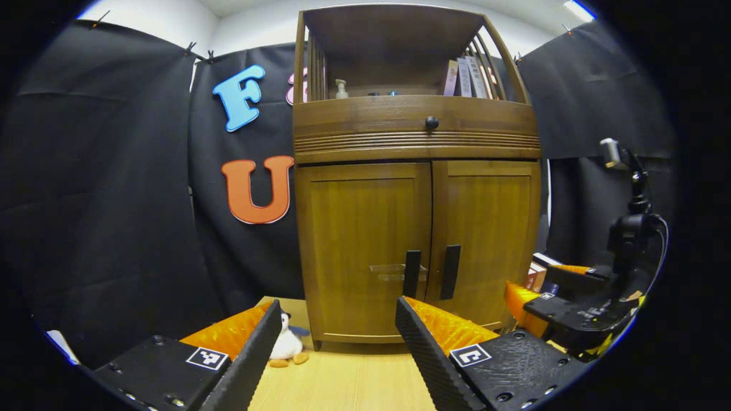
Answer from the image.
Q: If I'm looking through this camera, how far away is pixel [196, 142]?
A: Approximately 29 inches.
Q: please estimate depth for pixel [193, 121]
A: About 28 inches from the camera.
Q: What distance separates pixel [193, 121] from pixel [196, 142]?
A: Roughly 5 inches.
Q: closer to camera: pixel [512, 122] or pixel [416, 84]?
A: Pixel [512, 122], it seems.
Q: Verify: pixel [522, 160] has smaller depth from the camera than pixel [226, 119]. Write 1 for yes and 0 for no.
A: 1
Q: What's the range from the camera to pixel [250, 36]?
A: Depth: 29 inches.
